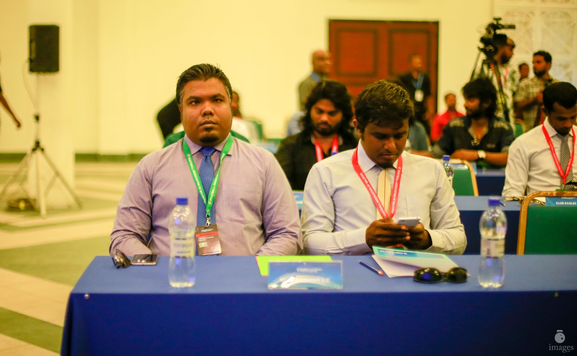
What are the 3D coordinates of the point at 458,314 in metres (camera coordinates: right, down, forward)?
(0.43, 0.35, 1.29)

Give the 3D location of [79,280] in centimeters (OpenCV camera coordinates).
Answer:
(-57, 28, 137)

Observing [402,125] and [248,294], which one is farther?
[402,125]

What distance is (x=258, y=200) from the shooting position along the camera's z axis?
6.57ft

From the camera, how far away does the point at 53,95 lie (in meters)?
6.13

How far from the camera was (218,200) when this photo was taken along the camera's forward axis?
1.94m

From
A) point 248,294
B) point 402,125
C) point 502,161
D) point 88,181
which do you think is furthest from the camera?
point 88,181

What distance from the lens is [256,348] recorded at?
127cm

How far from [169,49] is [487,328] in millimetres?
10174

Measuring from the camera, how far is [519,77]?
9039mm

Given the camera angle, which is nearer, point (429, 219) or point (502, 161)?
point (429, 219)

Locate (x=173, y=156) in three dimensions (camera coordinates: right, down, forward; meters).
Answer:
(-0.45, -0.08, 2.00)

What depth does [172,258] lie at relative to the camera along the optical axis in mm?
1340

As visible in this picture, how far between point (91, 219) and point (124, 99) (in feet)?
18.1

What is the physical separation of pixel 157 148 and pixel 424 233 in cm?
988

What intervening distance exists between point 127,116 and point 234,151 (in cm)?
932

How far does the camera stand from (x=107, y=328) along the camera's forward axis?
125 centimetres

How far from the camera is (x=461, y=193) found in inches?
123

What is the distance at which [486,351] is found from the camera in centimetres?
130

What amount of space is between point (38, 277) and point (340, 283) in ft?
9.66

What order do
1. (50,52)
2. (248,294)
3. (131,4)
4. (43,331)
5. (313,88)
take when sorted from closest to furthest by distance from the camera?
(248,294), (43,331), (313,88), (50,52), (131,4)

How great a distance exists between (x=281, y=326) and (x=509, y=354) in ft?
1.94

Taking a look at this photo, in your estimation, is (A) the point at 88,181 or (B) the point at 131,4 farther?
(B) the point at 131,4
